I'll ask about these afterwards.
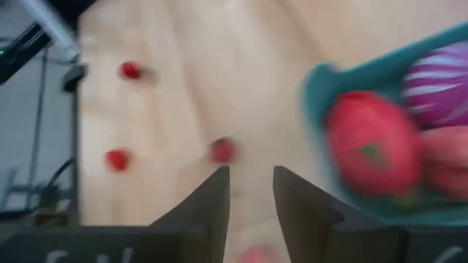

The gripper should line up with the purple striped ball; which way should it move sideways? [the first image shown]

right

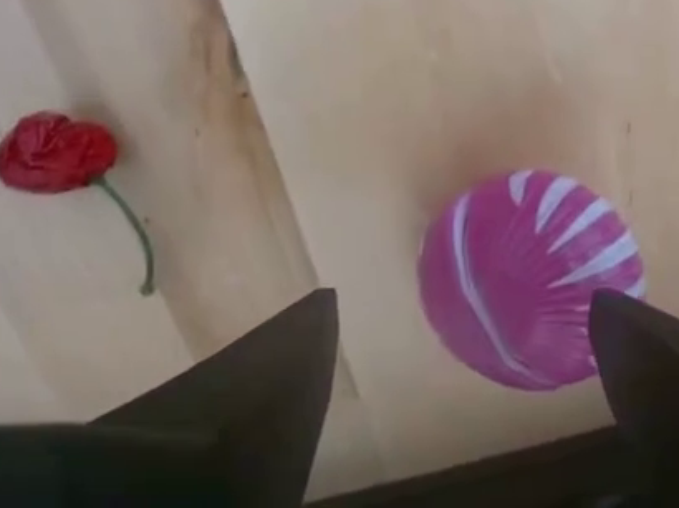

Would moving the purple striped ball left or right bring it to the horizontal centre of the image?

left

